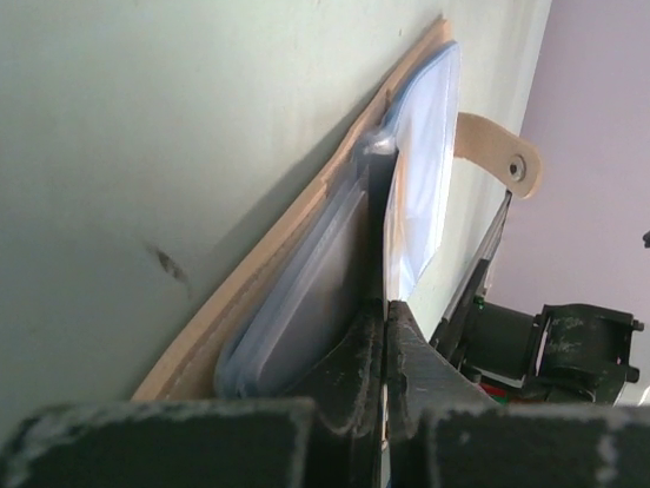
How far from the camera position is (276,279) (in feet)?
0.318

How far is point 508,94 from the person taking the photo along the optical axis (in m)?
0.396

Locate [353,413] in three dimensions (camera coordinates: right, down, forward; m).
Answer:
(0.004, 0.023, 0.070)

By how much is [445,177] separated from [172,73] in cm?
13.7

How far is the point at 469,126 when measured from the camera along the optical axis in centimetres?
19.5

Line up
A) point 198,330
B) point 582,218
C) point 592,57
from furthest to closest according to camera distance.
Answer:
point 582,218
point 592,57
point 198,330

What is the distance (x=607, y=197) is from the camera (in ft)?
2.133

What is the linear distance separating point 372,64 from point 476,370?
0.384 meters

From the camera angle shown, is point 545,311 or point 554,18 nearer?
point 545,311

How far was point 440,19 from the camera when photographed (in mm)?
169

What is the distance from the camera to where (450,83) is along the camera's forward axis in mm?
167

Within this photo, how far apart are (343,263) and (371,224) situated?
20 millimetres

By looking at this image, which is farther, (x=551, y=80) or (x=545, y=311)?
(x=551, y=80)

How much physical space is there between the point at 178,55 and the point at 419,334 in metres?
0.073

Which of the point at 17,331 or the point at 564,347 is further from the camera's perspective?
the point at 564,347

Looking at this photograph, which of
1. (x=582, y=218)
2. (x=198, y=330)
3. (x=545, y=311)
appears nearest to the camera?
(x=198, y=330)

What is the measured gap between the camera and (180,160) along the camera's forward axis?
0.244 feet

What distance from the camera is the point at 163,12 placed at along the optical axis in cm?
6.4

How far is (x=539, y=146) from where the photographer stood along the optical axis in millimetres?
668

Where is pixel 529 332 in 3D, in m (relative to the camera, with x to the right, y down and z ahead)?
(0.184, 0.080, 0.434)

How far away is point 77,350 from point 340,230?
61mm

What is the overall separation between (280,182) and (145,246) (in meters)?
0.035

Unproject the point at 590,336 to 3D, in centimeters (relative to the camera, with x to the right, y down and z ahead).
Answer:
(22.5, 7.9, 40.2)
